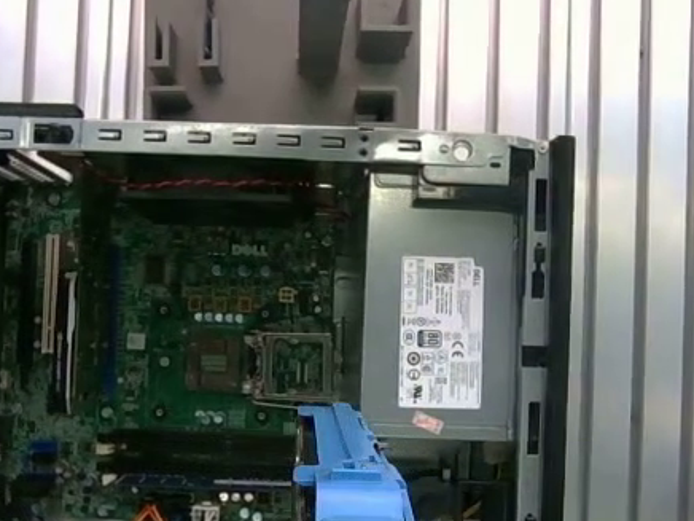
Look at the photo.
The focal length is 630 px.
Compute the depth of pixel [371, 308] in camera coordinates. about 32.5 centimeters
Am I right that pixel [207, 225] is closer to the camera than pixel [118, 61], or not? yes
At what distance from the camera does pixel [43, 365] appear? about 44.5 centimeters
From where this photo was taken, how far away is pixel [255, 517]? about 44.0 centimeters
